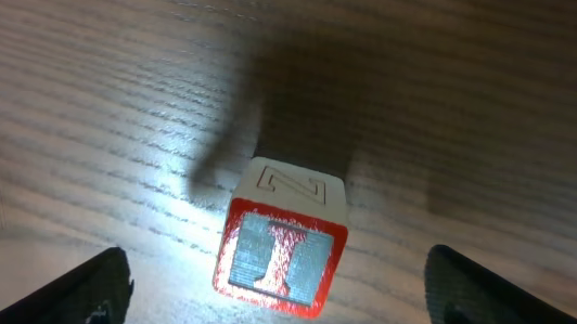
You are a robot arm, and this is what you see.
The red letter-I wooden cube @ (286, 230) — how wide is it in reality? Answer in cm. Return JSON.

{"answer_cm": 3}

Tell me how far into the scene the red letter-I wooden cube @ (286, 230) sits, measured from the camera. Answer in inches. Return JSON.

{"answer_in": 3}

